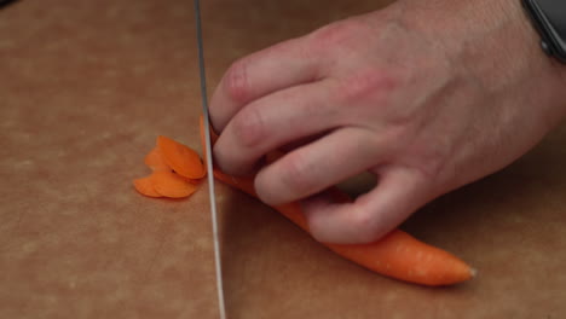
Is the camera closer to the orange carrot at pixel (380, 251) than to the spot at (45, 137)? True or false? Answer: true
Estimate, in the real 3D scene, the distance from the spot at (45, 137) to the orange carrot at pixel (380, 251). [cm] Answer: 21.7 cm
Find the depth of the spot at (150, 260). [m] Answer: 0.592 m
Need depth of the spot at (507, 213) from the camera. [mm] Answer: 622 mm
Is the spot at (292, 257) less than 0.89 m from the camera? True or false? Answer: true
